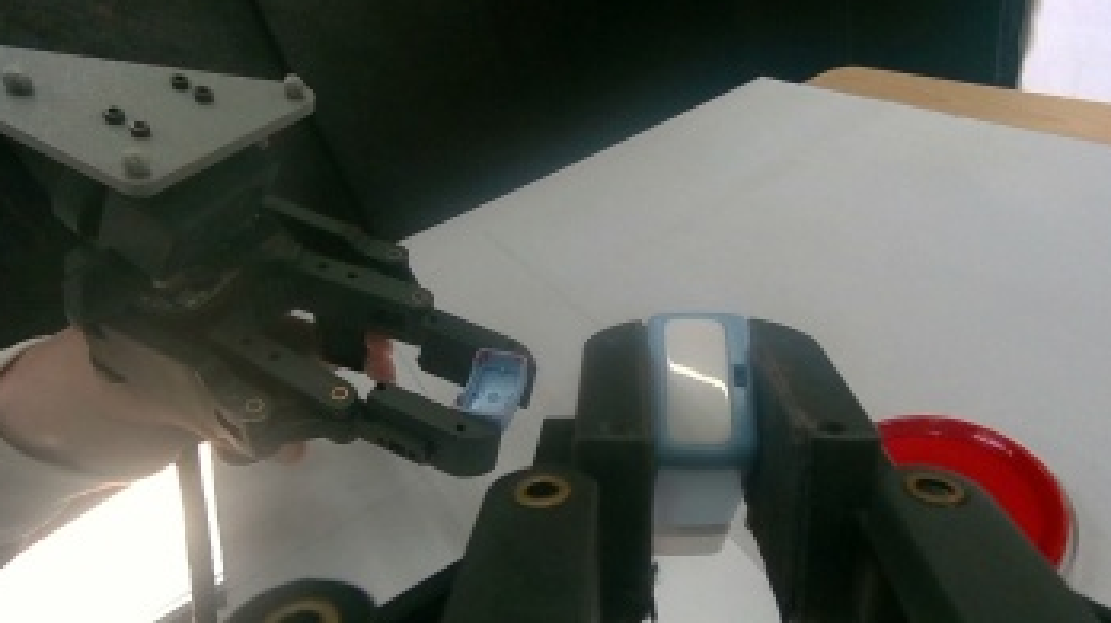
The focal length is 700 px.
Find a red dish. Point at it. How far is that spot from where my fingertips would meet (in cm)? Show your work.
Where the fingertips would meet: pixel (688, 381), depth ≈ 11.2 cm
Red dish: pixel (937, 442), depth ≈ 23.9 cm
Ahead = object depth - fingertip depth = 23.9 - 11.2 = 12.7 cm
Right of the fingertips ≈ 9.6 cm
Down from the fingertips ≈ 2.9 cm
Total distance = √(ahead² + right² + down²) = √(12.7² + 9.6² + 2.9²) = 16.2 cm
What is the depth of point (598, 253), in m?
0.427
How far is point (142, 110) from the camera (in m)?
0.172
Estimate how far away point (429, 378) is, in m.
0.363
